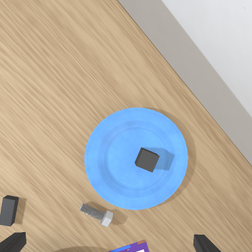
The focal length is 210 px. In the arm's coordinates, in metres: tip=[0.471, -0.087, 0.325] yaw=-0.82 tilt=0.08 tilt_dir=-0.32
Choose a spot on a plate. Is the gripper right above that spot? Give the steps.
Plate: pixel (121, 153)
Spot straight below the gripper: (114, 157)
Error right in the image ≈ 0.013 m
Error up in the image ≈ 0.007 m
Image right, in the arm's axes = (cos(yaw), sin(yaw)) = (cos(-0.82), sin(-0.82)) = (0.682, -0.731)
Image up, in the arm's axes = (-sin(yaw), cos(yaw)) = (0.731, 0.682)
Move = error right × image right + error up × image up = 0.013 × (0.682, -0.731) + 0.007 × (0.731, 0.682) = (0.014, -0.005) m
New position = tip + move = (0.471, -0.087) + (0.014, -0.005) = (0.485, -0.092) m
Length of the move = √(0.014² + (-0.005)²) = 0.015 m
Lined up (within 0.02 m)? 0.015 < 0.02, so yes
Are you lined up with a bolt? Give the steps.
Bolt: pixel (98, 214)
Spot straight below the gripper: (114, 157)
Error right in the image ≈ -0.026 m
Error up in the image ≈ -0.097 m
Image right, in the arm's axes = (cos(yaw), sin(yaw)) = (cos(-0.82), sin(-0.82)) = (0.682, -0.731)
Image up, in the arm's axes = (-sin(yaw), cos(yaw)) = (0.731, 0.682)
Move = error right × image right + error up × image up = -0.026 × (0.682, -0.731) + (-0.097) × (0.731, 0.682) = (-0.089, -0.047) m
New position = tip + move = (0.471, -0.087) + (-0.089, -0.047) = (0.382, -0.134) m
Length of the move = √((-0.089)² + (-0.047)²) = 0.101 m
Lined up (within 0.02 m)? 0.101 ≥ 0.02, so no
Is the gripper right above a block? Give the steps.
Block: pixel (146, 159)
Spot straight below the gripper: (114, 157)
Error right in the image ≈ 0.053 m
Error up in the image ≈ 0.003 m
Image right, in the arm's axes = (cos(yaw), sin(yaw)) = (cos(-0.82), sin(-0.82)) = (0.682, -0.731)
Image up, in the arm's axes = (-sin(yaw), cos(yaw)) = (0.731, 0.682)
Move = error right × image right + error up × image up = 0.053 × (0.682, -0.731) + 0.003 × (0.731, 0.682) = (0.038, -0.037) m
New position = tip + move = (0.471, -0.087) + (0.038, -0.037) = (0.509, -0.124) m
Length of the move = √(0.038² + (-0.037)²) = 0.053 m
Lined up (within 0.02 m)? 0.053 ≥ 0.02, so no
